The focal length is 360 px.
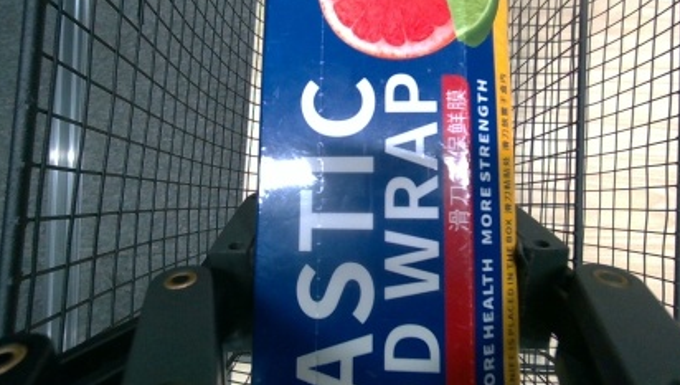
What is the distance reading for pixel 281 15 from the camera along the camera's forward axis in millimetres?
60

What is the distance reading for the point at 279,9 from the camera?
2.36 inches

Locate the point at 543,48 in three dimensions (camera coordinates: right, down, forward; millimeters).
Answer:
(178, -125, 310)

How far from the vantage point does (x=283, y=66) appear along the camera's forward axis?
59 millimetres

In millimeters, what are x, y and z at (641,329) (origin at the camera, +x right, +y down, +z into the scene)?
(43, 19, 51)

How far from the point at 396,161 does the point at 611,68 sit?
0.354 m

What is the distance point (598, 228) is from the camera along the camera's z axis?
30.2cm

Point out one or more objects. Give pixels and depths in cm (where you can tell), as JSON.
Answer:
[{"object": "long blue plastic wrap box", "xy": [377, 207], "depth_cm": 5.8}, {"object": "wire mesh", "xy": [154, 141]}]

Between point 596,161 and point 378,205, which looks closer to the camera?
point 378,205

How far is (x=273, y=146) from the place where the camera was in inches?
2.33

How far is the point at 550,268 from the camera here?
6.5 cm

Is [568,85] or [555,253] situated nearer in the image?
[555,253]

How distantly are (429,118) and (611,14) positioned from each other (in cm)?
36.7

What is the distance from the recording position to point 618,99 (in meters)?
0.305

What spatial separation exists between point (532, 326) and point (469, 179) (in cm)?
3.2

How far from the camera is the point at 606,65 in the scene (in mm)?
310

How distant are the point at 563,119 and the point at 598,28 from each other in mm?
86
